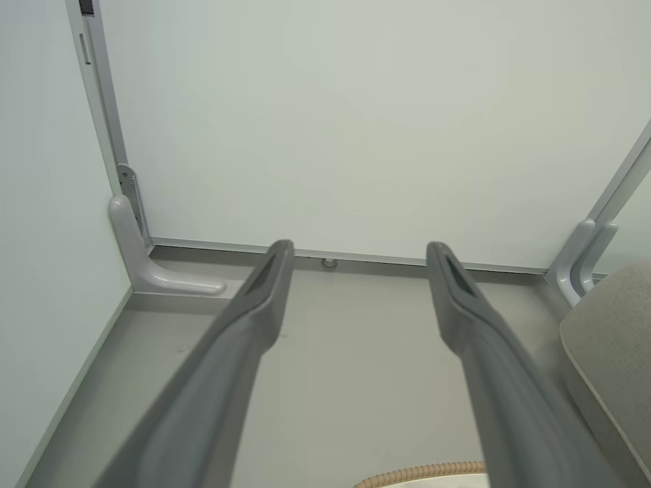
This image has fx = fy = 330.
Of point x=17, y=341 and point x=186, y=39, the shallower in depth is point x=17, y=341.
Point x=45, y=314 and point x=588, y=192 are 938 millimeters apart.
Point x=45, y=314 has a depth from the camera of 381 millimeters.
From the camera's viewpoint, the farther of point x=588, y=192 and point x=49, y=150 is point x=588, y=192.
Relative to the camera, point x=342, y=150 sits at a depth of 586 millimeters.
